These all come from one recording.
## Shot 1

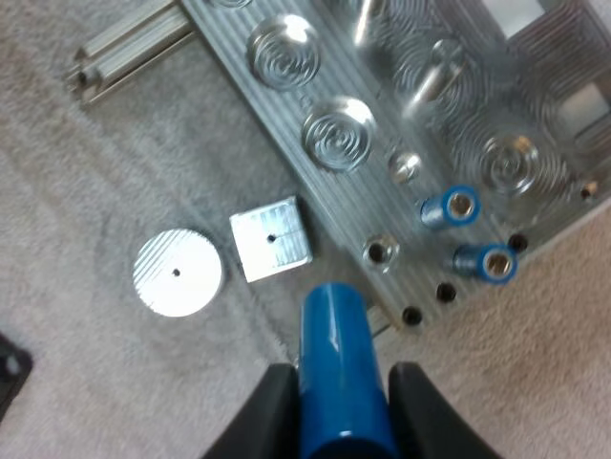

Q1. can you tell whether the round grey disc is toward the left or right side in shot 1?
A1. left

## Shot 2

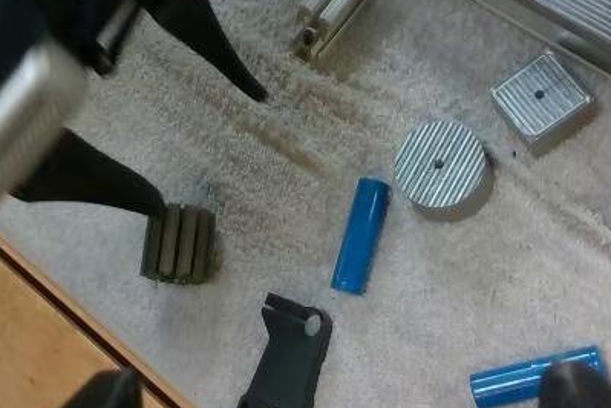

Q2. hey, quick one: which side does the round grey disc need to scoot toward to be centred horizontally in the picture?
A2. left

